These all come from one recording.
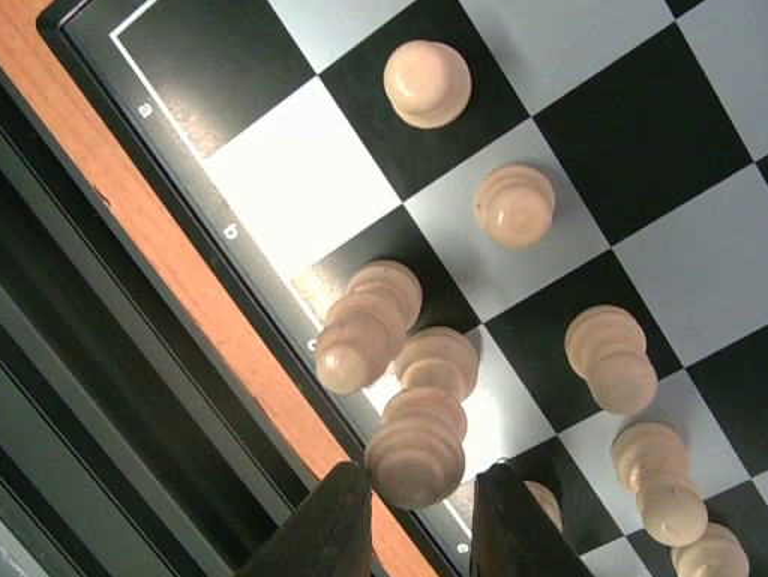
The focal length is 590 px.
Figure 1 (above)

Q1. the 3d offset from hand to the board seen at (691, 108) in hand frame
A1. 5.1 cm to the right, 5.4 cm up and 4.7 cm forward

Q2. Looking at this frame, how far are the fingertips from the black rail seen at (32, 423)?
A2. 14.4 cm

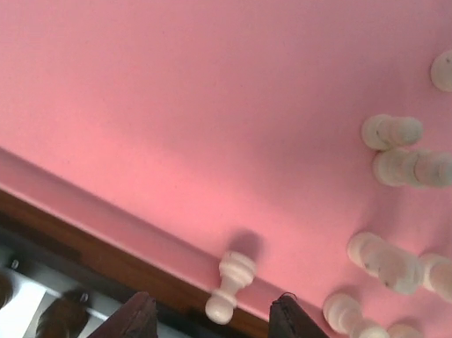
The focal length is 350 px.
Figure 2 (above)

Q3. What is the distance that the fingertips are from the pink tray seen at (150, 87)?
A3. 9.9 cm

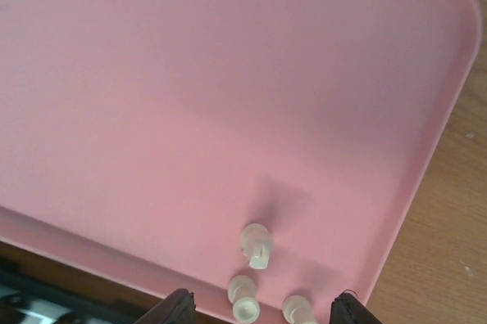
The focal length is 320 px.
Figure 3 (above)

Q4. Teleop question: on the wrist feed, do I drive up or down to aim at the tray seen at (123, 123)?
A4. up

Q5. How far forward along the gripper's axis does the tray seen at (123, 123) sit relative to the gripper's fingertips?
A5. 9.7 cm

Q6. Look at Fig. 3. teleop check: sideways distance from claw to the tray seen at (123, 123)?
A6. 7.7 cm to the left

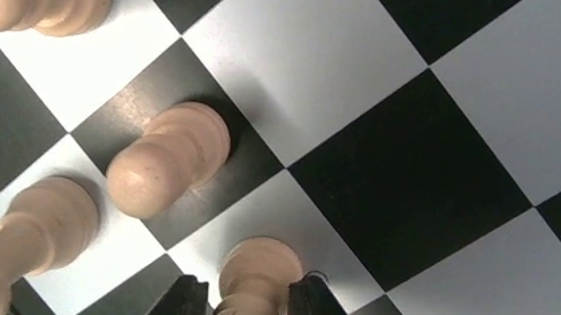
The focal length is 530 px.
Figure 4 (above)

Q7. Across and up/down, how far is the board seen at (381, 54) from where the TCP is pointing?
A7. 2.2 cm to the right and 4.2 cm up

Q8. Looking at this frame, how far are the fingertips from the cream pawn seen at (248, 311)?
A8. 1.1 cm

